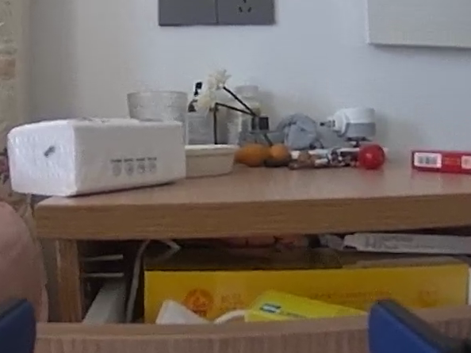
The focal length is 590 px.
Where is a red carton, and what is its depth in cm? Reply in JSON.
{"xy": [454, 161], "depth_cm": 54.9}
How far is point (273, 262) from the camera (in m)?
0.45
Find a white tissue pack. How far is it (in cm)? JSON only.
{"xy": [93, 157], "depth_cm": 44.0}
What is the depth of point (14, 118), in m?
0.71
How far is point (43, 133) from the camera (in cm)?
44.6
